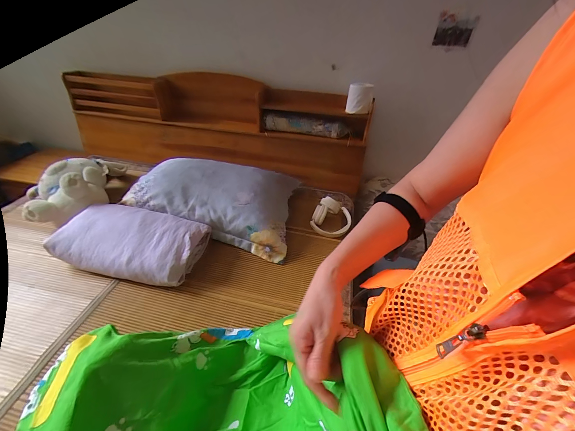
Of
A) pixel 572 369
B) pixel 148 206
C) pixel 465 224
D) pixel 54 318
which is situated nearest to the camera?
pixel 572 369

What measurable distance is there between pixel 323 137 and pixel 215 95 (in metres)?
0.509

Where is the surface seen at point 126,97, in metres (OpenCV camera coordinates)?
(-0.773, -0.566, 1.194)

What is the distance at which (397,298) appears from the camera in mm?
263

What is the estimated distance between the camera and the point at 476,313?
0.168 m

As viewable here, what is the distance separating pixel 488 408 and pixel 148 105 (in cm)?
145.4

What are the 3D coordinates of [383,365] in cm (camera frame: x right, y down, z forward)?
(10.1, 15.7, 26.1)

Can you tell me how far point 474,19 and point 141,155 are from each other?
161.3 centimetres

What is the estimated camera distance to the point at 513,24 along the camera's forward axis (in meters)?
1.017

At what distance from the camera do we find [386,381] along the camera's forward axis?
0.819 feet

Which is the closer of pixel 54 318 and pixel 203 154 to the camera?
pixel 54 318

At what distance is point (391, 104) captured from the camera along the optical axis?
1.157 metres

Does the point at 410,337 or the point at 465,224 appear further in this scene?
the point at 410,337

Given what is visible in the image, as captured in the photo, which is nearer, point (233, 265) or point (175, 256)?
point (175, 256)

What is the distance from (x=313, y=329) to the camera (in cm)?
27.7

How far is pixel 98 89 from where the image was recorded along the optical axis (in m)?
1.178

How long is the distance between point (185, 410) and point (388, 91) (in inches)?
51.24

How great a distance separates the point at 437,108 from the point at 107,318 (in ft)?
5.086

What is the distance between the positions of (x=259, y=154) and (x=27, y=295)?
3.068 feet

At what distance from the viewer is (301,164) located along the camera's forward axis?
116.3cm

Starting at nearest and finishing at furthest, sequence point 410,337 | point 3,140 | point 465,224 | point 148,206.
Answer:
point 465,224
point 410,337
point 148,206
point 3,140

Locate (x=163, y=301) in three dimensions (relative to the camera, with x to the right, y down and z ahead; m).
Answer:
(-0.368, 0.257, 0.740)

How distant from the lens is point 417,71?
1087 mm
